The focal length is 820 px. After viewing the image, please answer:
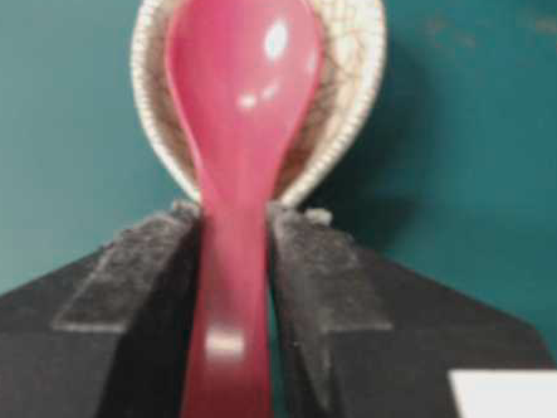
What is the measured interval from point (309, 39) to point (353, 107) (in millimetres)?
20

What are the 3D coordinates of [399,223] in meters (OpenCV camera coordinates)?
(0.030, 0.004, 0.205)

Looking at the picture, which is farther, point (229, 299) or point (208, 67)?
point (208, 67)

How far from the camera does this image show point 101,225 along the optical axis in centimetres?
20.7

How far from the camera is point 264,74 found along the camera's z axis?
19.6cm

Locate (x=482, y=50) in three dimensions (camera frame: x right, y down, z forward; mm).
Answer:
(58, -45, 233)

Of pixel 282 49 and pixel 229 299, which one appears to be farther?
pixel 282 49

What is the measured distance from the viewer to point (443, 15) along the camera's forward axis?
0.790 feet

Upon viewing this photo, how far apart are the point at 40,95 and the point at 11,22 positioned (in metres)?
0.032

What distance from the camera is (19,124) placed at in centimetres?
22.5

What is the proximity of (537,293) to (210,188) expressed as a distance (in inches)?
3.16

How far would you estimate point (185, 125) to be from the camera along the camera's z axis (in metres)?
0.191

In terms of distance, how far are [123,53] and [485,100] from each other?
104mm

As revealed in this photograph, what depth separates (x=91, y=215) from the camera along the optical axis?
0.685ft

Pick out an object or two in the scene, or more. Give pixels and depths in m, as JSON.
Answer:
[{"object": "spoon", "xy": [235, 151], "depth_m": 0.187}]

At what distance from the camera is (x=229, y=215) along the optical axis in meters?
0.178

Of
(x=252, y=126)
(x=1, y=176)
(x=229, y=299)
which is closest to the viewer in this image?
(x=229, y=299)

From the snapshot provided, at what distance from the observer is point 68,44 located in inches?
9.48
